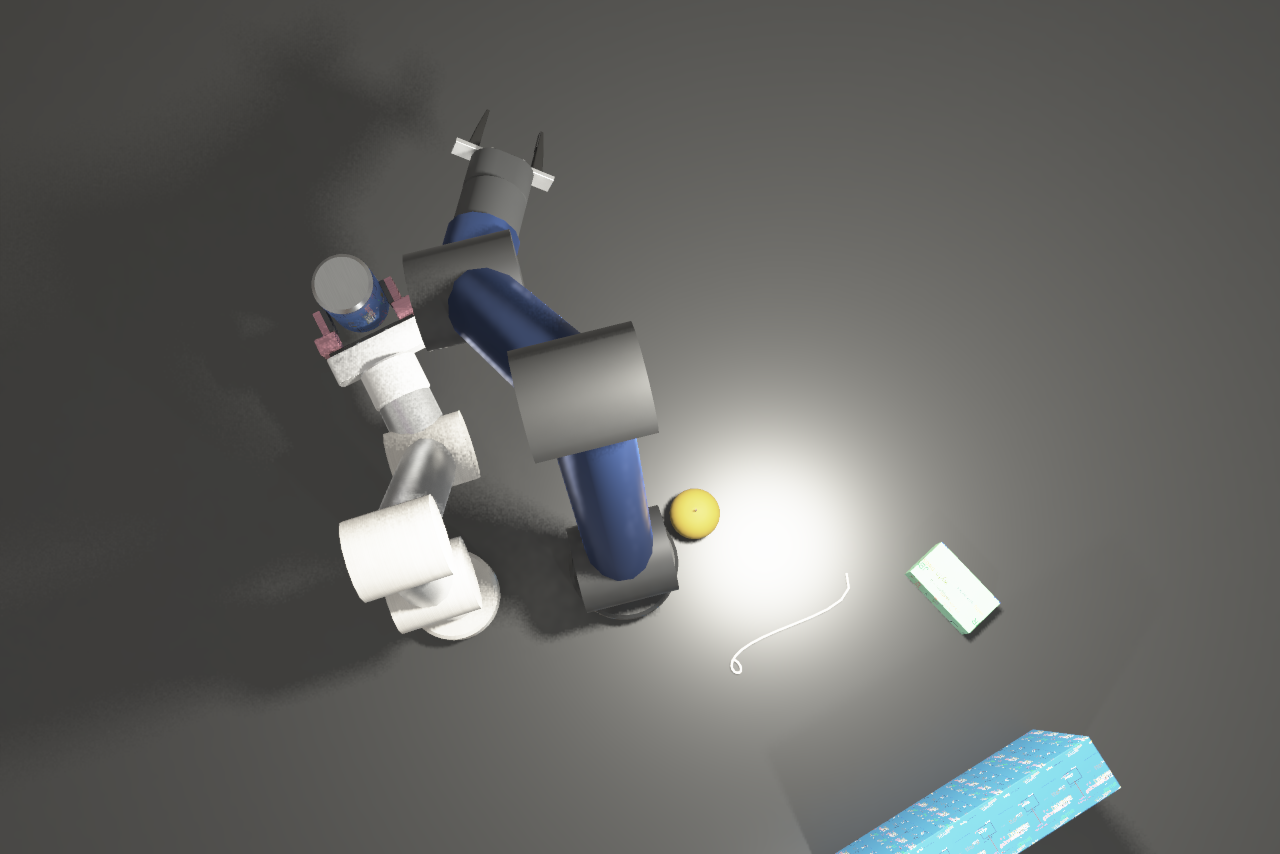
sensor-to-spot at 1114,373 distance	1.58 m.
the can at 350,293 depth	1.38 m.
the spot at 49,74 z distance from camera	1.66 m.
true distance the spot at 1114,373 to the spot at 678,514	0.57 m.
depth to the spot at 162,731	1.50 m.
camera-to-spot at 647,207 distance	1.62 m.
the box at 952,588 camera depth	1.49 m.
